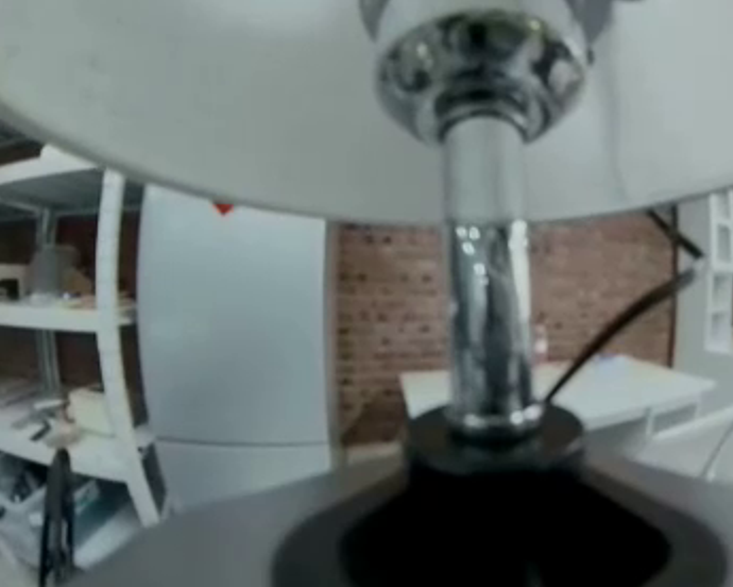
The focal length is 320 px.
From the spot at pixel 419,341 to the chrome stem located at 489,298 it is 4.7 ft.
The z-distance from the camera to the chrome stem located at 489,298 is 0.2 ft.
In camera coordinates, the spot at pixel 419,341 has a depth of 4.8 ft.
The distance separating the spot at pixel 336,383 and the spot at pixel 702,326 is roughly 6.8 ft.
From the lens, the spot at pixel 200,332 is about 2.8 ft away.
